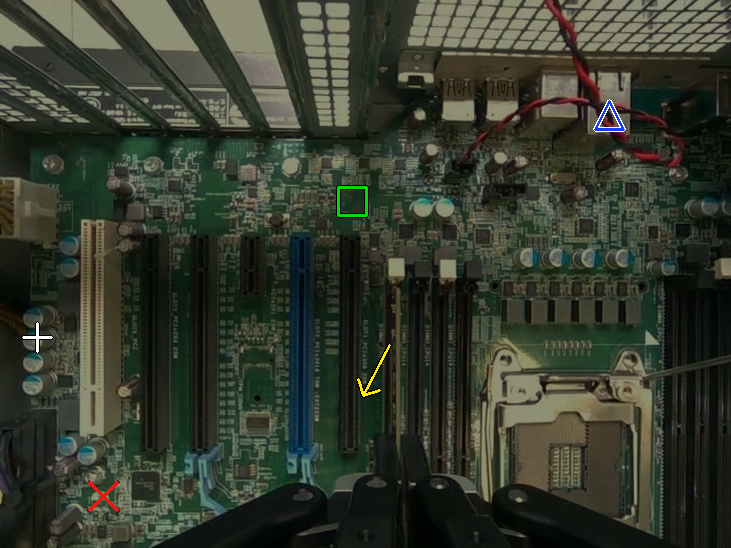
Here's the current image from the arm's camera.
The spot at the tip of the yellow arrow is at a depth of 0.196 meters.
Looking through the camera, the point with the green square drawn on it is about 0.196 meters away.
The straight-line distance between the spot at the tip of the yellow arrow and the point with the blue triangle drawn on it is 0.142 meters.
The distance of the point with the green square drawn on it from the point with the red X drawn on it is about 0.166 meters.
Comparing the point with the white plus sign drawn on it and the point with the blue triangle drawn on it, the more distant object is the point with the white plus sign drawn on it.
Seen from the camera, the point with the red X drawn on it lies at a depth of 0.190 meters.
